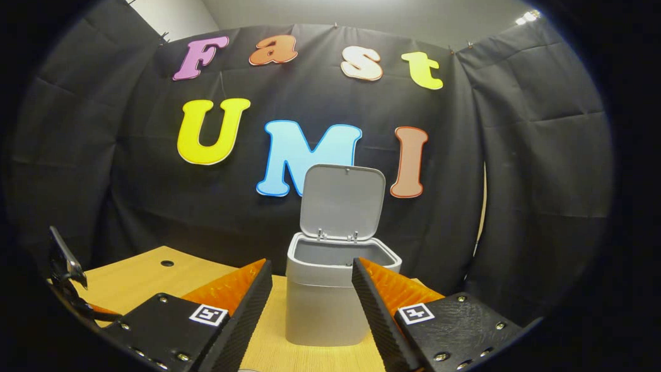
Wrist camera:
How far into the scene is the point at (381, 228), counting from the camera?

74 centimeters.

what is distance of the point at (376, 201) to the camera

47 centimeters.

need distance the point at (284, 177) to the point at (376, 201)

33 centimeters.

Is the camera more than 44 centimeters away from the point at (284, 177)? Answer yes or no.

Yes.

